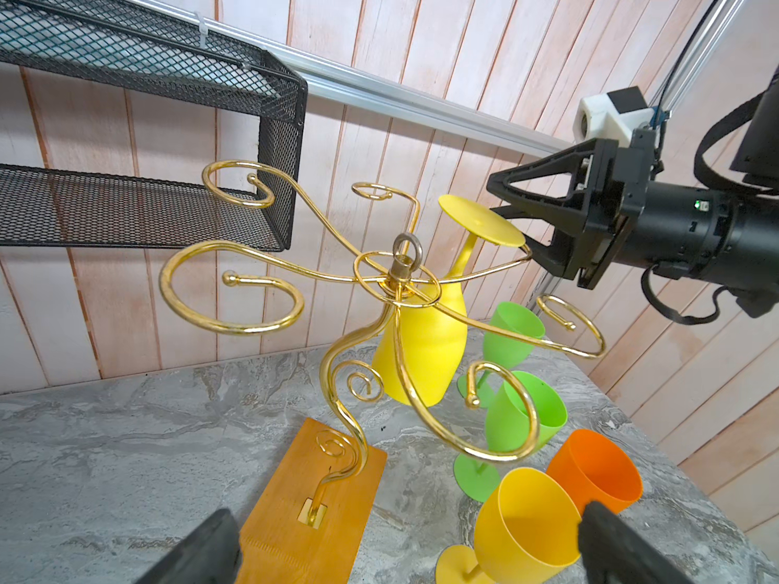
Q: What's the along-axis gap between the gripper tips and the yellow disc at (468, 212)?
A: 6.3 cm
B: 21.3 cm
C: 11.5 cm
A: B
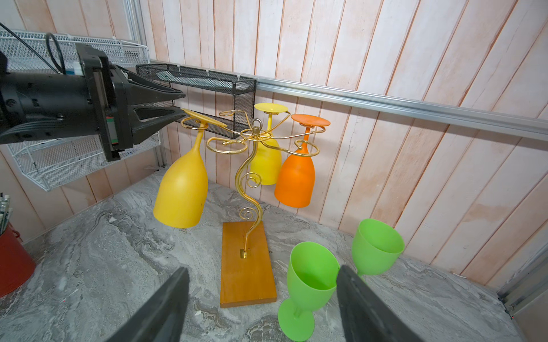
Q: What's the along-axis gap between the gripper tips and the yellow disc at (269, 108)?
A: 77.2 cm
B: 37.3 cm
C: 18.0 cm
D: 160.1 cm
A: B
